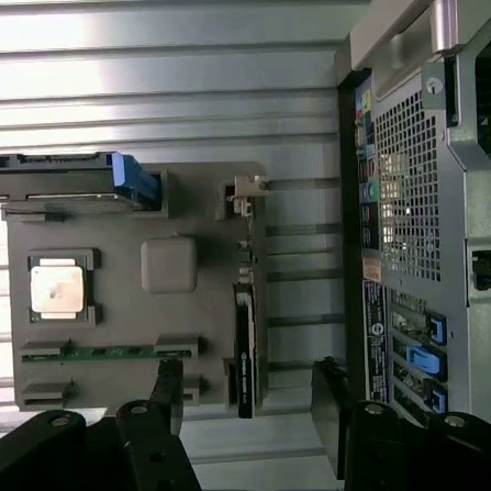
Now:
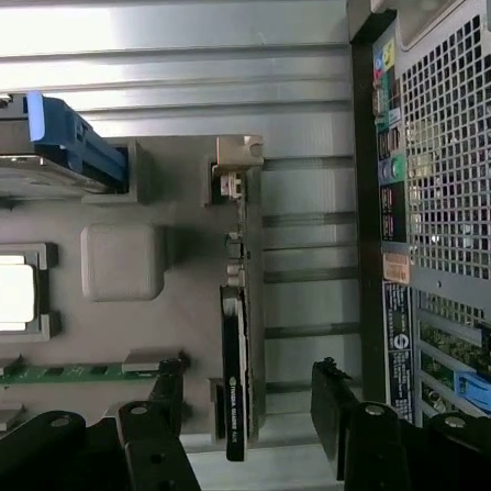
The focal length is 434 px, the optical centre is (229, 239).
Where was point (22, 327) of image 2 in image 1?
[73, 316]
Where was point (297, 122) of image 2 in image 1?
[294, 150]
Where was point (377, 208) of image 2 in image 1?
[358, 221]
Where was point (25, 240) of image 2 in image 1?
[75, 246]
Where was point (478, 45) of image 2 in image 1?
[422, 111]
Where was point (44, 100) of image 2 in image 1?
[124, 158]
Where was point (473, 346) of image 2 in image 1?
[421, 327]
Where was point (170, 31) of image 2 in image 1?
[192, 76]
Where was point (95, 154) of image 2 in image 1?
[143, 185]
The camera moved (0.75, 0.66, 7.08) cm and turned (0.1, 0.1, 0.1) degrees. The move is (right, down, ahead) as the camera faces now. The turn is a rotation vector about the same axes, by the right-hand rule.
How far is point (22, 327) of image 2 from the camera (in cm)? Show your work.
Same point in image 1: (73, 316)
Lens distortion: small
Without the rotation = (73, 316) rotated by (-0.1, -0.1, -0.1) degrees = (72, 317)
Disparity in x = 72 - 22 = 50 px
Pixels from centre = 72 - 229 = -157 px
Depth = (focal length * move right - pixels from centre * move ahead) / disparity = (434 * 0.75 - (-157) * 7.08) / 50 = (325.5 - (-1111.56)) / 50 = 1437.06 / 50 = 28.7 cm
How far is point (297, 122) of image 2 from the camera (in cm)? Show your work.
Same point in image 1: (294, 150)
Lens distortion: small
Without the rotation = (294, 150) rotated by (-0.1, -0.1, -0.1) degrees = (293, 151)
Disparity in y = 151 - 122 = 29 px
Pixels from centre = 151 - 239 = -88 px
Depth = (focal length * move down - pixels from centre * move ahead) / disparity = (434 * 0.66 - (-88) * 7.08) / 29 = (286.44 - (-623.04)) / 29 = 909.48 / 29 = 31.4 cm
